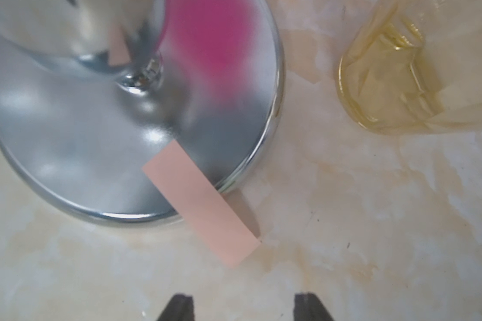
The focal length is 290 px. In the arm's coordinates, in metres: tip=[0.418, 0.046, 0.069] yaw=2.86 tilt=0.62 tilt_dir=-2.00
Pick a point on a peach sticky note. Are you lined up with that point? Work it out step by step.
Peach sticky note: pixel (201, 206)
Spot straight below the gripper: (222, 255)
Gap right in the picture ≈ -0.011 m
Gap up in the picture ≈ 0.023 m
Picture right, in the arm's axes = (cos(yaw), sin(yaw)) = (cos(2.86), sin(2.86)) = (-0.961, 0.278)
Picture up, in the arm's axes = (-sin(yaw), cos(yaw)) = (-0.278, -0.961)
Move = gap right × picture right + gap up × picture up = -0.011 × (-0.961, 0.278) + 0.023 × (-0.278, -0.961) = (0.004, -0.025) m
Target = tip + move = (0.418, 0.046) + (0.004, -0.025) = (0.422, 0.021) m
Length of the move = √(0.004² + (-0.025)²) = 0.025 m
Lined up (within 0.02 m)? 0.025 ≥ 0.02, so no
